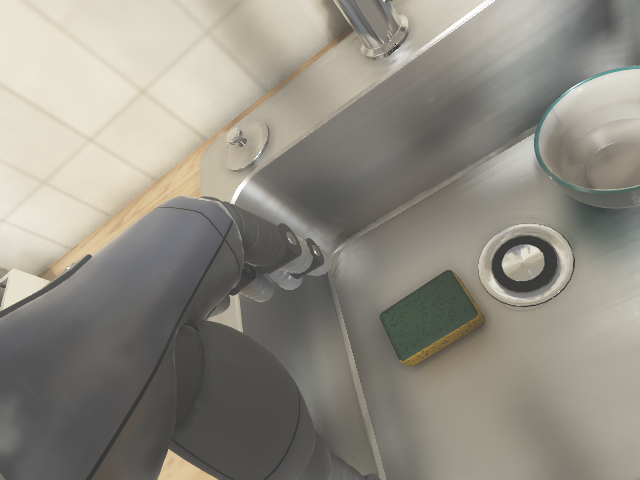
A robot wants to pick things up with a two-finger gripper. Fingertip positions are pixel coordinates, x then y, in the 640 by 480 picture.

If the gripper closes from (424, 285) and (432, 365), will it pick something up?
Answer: Yes

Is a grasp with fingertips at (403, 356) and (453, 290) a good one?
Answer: No

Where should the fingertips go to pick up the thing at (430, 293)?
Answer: [[416, 287], [454, 355]]

